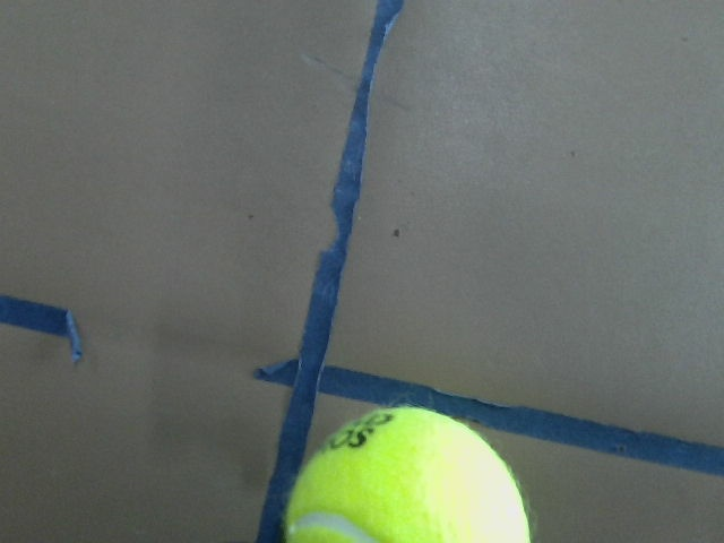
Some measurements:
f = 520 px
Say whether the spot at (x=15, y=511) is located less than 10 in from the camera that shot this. Yes
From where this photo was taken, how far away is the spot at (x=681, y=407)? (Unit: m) About 0.190 m
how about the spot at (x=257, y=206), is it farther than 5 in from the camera Yes
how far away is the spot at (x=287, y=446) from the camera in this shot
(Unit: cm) About 18.9 cm
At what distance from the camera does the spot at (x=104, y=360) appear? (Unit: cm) About 19.4 cm
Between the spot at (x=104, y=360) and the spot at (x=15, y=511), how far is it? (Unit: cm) About 6.2 cm
